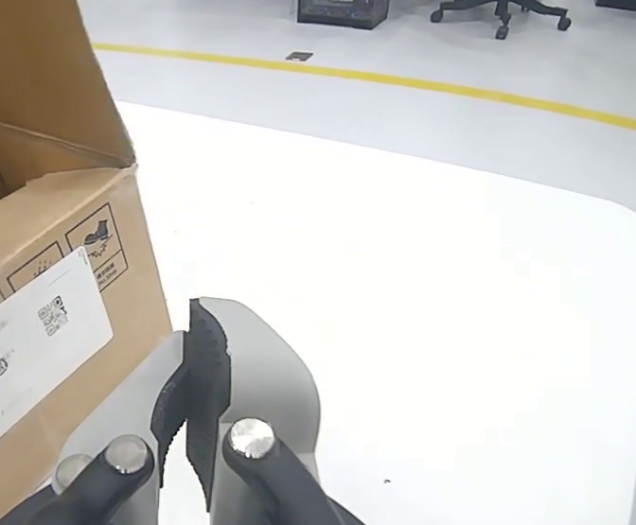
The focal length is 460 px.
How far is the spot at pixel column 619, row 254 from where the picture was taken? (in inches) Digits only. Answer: 18.5
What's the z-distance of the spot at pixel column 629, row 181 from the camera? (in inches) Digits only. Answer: 70.0
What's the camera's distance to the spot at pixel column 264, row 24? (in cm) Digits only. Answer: 287.8
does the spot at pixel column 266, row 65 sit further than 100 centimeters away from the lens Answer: yes
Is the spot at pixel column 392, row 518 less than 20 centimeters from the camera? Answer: no
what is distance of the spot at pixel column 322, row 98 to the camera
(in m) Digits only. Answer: 2.172
